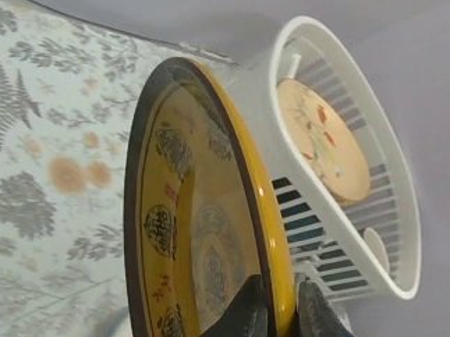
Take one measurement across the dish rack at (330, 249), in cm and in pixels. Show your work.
Actual size ≈ 36.1 cm
Edge pixels: (280, 31), (379, 292)
Size in pixels = sqrt((379 - 280)^2 + (292 - 31)^2) = 279 px
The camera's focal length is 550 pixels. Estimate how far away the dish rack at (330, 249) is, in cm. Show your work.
Depth = focal length * actual size / size in pixels = 550 * 36.1 / 279 = 71.2 cm
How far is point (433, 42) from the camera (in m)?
0.90
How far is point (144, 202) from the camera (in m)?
0.22
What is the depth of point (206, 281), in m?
0.19
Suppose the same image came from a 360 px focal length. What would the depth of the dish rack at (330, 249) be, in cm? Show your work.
Depth = focal length * actual size / size in pixels = 360 * 36.1 / 279 = 46.6 cm
